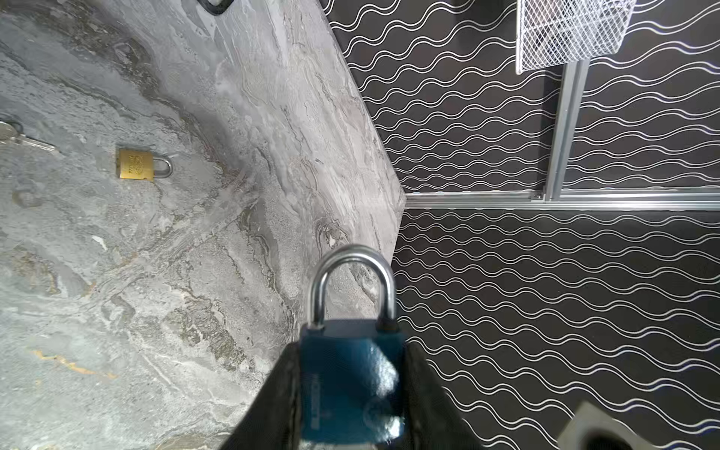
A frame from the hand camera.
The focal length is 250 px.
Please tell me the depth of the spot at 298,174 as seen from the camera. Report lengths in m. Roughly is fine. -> 0.41 m
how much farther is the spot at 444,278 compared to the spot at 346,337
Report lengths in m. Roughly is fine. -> 0.62 m
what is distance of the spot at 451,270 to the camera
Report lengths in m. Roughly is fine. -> 0.71 m
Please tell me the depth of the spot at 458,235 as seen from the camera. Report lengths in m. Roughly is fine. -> 0.76 m
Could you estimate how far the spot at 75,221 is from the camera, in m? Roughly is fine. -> 0.20 m
